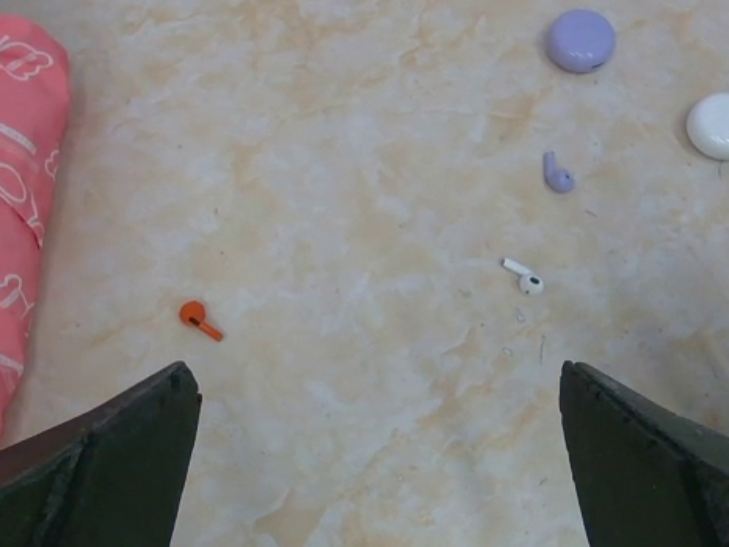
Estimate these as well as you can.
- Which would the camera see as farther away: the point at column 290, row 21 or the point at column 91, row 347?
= point at column 290, row 21
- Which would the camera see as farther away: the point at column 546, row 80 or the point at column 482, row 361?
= point at column 546, row 80
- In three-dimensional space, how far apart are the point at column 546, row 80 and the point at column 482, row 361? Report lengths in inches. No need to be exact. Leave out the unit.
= 9
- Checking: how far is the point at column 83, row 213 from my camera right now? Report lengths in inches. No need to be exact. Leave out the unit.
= 17
